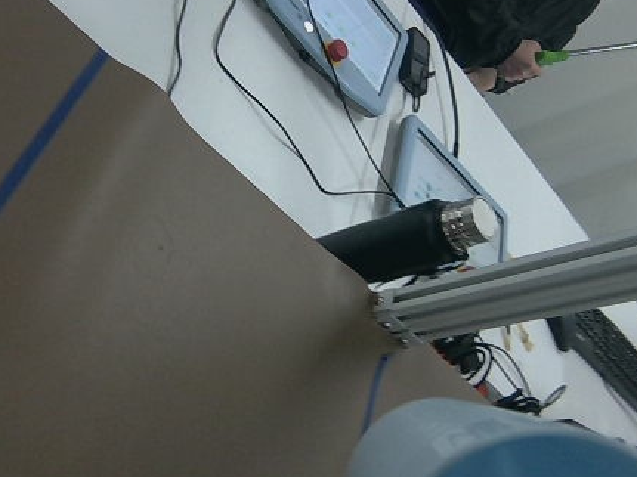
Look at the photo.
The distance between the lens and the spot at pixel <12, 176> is 45.0 centimetres.
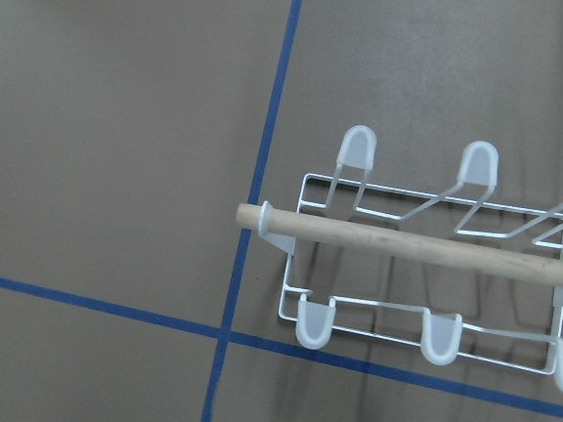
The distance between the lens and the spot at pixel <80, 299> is 43.6 centimetres.
